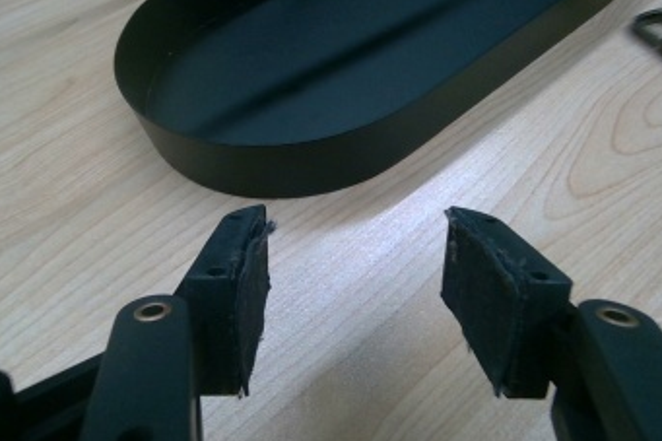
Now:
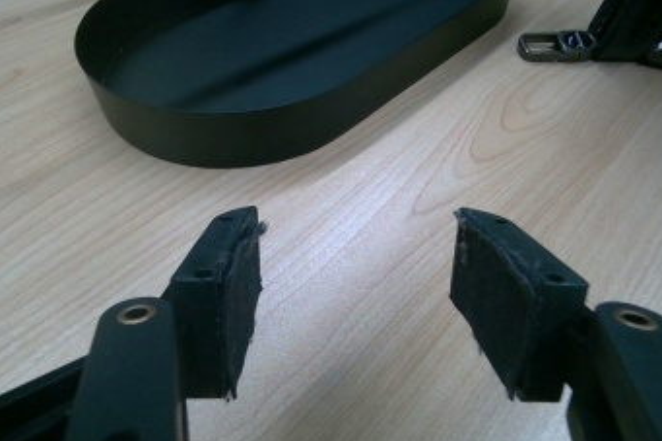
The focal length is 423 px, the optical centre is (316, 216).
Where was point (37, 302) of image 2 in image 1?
[70, 351]
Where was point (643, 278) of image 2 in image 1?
out of view
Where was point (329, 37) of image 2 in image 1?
[396, 29]
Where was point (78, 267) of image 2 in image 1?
[111, 313]
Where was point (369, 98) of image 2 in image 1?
[441, 113]
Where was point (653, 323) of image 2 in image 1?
on the gripper
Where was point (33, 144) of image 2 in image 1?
[79, 165]
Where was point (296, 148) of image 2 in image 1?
[349, 177]
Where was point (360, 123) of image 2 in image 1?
[428, 142]
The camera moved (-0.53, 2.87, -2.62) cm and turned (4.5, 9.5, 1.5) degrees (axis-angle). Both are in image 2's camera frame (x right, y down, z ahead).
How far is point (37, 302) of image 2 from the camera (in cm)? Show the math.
Match in image 1: (70, 351)
Lens distortion: small
With the camera's turn undone = (70, 351) rotated by (-4.5, -9.5, -1.5) degrees = (-40, 417)
Shift in y = 417 − 302 = 115 px
Pixels from centre = 417 − 216 = 201 px
Depth = (focal length × move down − pixels from centre × move ahead) / shift = (423 × 2.87 − 201 × (-2.62)) / 115 = (1214.01 − (-526.62)) / 115 = 1740.63 / 115 = 15.1 cm
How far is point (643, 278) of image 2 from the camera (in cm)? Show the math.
Match in image 1: out of view, so can't triangulate
Estimated depth ≈ 15.6 cm
